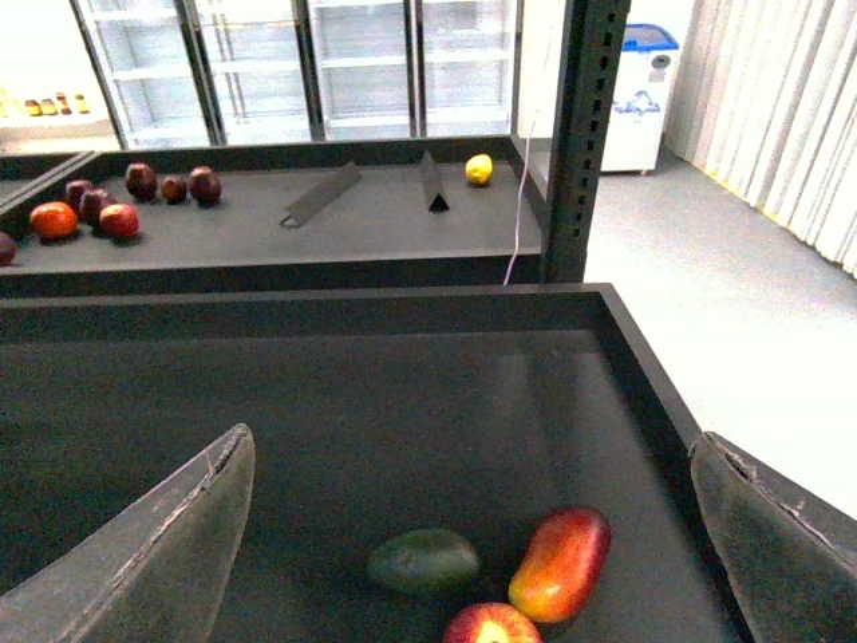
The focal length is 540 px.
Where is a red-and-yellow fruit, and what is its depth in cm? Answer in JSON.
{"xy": [557, 575], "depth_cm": 44.8}
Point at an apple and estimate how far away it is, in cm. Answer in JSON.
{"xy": [486, 622], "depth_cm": 40.5}
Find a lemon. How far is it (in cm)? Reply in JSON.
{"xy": [480, 168], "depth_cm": 134.3}
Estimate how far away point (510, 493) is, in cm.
57.4
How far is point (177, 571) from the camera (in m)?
0.074
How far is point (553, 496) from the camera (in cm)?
56.9
